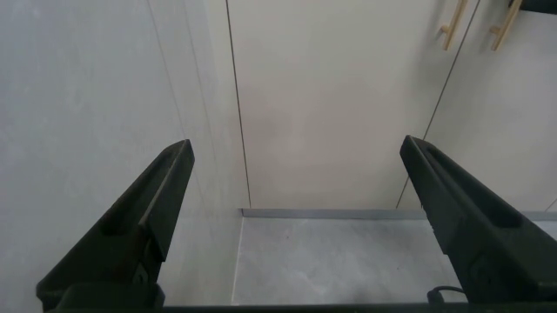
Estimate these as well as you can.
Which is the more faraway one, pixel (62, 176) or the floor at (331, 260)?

The floor at (331, 260)

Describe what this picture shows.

Two black gripper fingers reach into view in front of pale cabinet doors with light wood-coloured bar handles, beside a plain pale surface on the left.

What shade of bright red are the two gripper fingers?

They're black, not red.

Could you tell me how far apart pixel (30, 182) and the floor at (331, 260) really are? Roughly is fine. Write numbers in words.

Seventy-four centimetres

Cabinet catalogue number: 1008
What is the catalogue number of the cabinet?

The cabinet's catalogue number is 1008.

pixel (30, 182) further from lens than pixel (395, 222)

No

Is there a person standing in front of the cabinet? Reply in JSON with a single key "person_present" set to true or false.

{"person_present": false}

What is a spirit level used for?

A spirit level is used to check whether a surface is perfectly horizontal or vertical.

